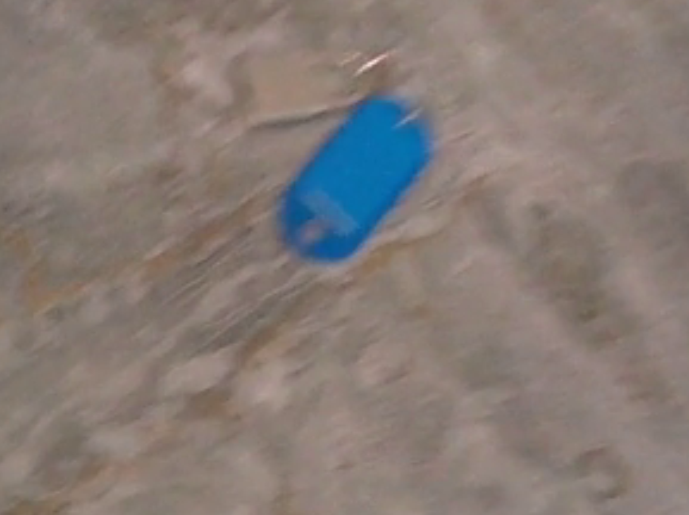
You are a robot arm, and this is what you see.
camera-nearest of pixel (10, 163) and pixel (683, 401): pixel (10, 163)
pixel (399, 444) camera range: 21 centimetres
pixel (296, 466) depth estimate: 20 centimetres
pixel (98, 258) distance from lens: 20 centimetres
